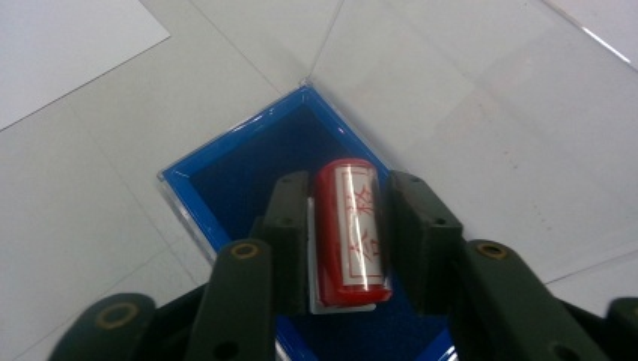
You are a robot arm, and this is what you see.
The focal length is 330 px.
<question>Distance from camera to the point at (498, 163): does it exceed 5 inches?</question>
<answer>Yes.</answer>
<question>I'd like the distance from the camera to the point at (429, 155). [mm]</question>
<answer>176</answer>
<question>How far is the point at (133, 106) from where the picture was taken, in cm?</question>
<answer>17.4</answer>
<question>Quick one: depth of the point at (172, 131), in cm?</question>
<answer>17.0</answer>
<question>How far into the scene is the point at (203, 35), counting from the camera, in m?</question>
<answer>0.195</answer>
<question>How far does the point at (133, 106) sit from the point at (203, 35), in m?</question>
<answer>0.060</answer>
